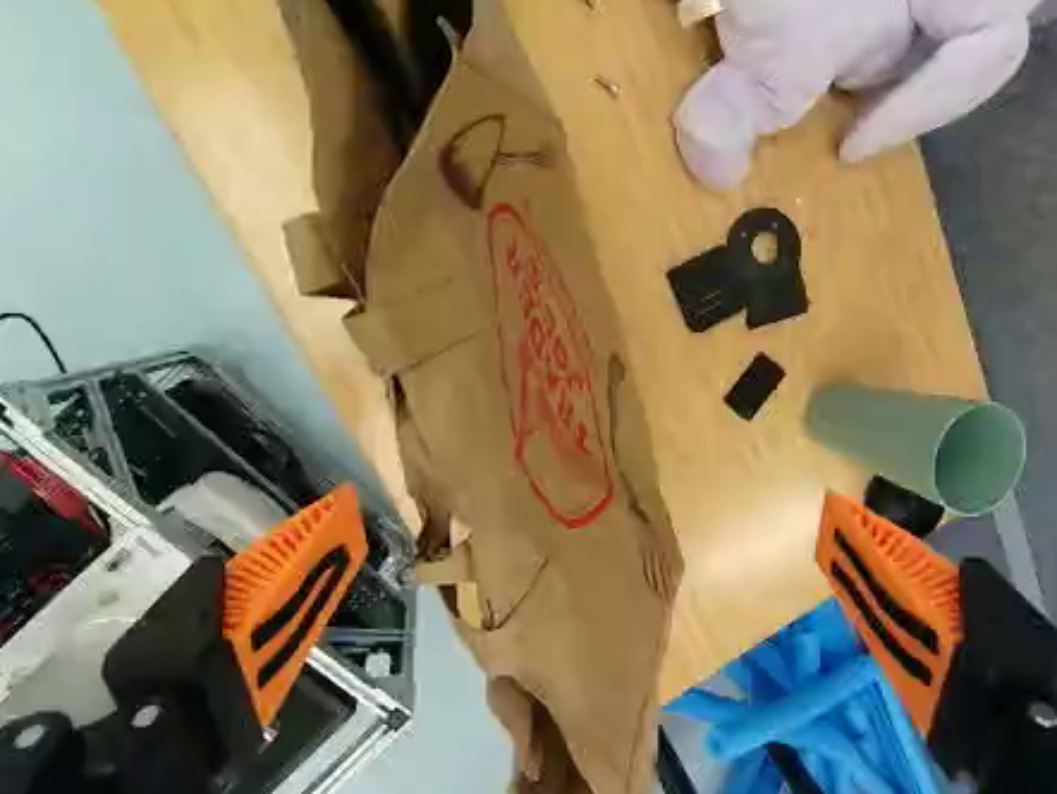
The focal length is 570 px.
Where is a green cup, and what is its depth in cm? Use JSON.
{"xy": [878, 431], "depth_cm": 47.5}
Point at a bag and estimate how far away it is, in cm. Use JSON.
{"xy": [462, 247], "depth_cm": 22.8}
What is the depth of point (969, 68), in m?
0.410
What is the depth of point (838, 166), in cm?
54.6
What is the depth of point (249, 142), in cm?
41.3
